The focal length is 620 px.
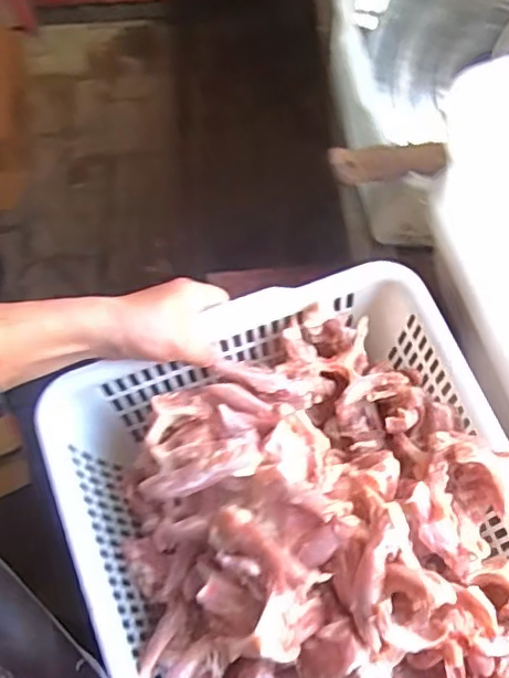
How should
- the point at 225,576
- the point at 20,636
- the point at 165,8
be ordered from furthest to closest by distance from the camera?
the point at 165,8
the point at 225,576
the point at 20,636

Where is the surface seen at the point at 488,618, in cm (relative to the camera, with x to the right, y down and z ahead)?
(17.4, 20.7, 41.9)

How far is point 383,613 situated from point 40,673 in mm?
246

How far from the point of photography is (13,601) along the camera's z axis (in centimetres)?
33.8

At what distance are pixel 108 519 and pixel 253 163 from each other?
63.81 inches

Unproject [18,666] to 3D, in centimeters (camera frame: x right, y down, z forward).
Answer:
(-12.3, 16.9, 30.4)

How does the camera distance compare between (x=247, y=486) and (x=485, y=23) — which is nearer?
(x=247, y=486)

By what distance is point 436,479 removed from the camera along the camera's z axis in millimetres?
515

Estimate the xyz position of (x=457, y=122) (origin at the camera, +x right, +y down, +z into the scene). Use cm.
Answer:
(20.2, -20.6, 65.4)

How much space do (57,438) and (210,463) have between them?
0.16 meters

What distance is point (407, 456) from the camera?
575 mm

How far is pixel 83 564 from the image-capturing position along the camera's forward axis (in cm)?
52.6

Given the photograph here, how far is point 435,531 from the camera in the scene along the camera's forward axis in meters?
0.49

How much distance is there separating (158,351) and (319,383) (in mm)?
168

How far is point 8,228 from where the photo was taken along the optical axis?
2.30 meters

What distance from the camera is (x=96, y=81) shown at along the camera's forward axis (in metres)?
2.67

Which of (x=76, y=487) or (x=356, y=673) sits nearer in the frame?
(x=356, y=673)

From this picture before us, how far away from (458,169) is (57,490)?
1.697 ft

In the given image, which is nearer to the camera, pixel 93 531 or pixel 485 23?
pixel 93 531

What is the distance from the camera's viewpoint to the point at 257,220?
7.051 feet

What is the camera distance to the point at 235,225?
2.17 metres

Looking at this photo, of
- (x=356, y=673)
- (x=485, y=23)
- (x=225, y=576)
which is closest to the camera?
(x=356, y=673)

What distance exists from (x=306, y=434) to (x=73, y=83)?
2486mm
